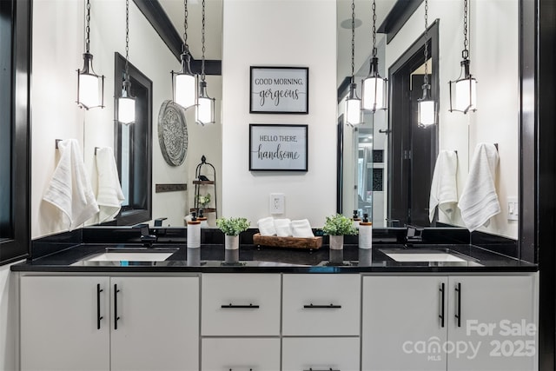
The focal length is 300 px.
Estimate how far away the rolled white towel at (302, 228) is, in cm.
183.1
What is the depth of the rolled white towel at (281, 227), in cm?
185.4
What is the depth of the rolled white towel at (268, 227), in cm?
187.3
